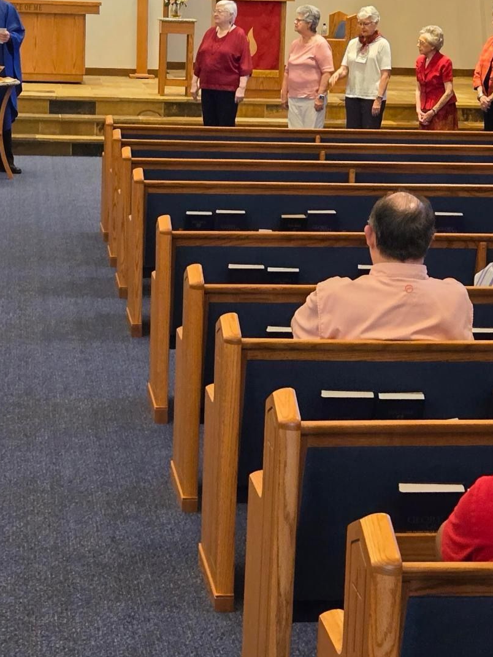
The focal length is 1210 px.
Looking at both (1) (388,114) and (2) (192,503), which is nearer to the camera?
(2) (192,503)

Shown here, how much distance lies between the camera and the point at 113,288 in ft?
19.3

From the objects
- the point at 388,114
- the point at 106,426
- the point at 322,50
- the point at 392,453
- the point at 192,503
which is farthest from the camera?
the point at 388,114

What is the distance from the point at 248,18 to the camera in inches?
449

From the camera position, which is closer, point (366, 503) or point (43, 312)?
point (366, 503)

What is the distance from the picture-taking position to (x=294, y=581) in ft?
7.69

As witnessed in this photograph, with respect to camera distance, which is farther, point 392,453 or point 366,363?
point 366,363

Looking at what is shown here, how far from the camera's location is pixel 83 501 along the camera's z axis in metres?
3.46

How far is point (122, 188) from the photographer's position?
571 cm

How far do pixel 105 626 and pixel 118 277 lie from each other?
10.5 feet

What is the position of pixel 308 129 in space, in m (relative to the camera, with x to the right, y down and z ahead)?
(0.38, -1.22, 7.39)

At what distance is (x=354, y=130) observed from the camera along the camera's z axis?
7.52 m

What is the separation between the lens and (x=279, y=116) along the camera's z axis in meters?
11.4

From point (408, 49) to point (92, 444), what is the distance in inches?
427

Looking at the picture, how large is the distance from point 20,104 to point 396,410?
8582 mm

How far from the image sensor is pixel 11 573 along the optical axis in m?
3.02

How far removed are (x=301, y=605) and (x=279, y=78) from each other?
31.5 feet

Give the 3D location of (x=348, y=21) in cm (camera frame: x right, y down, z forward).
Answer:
(100, -302, 1184)

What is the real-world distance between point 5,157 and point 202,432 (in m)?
5.30

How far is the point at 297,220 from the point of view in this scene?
16.5ft

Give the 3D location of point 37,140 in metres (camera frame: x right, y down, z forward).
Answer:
(-1.78, -1.61, 10.35)

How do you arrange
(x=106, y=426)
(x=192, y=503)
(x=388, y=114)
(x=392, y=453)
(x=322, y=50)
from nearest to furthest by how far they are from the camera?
(x=392, y=453) < (x=192, y=503) < (x=106, y=426) < (x=322, y=50) < (x=388, y=114)

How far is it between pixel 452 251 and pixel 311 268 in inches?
20.5
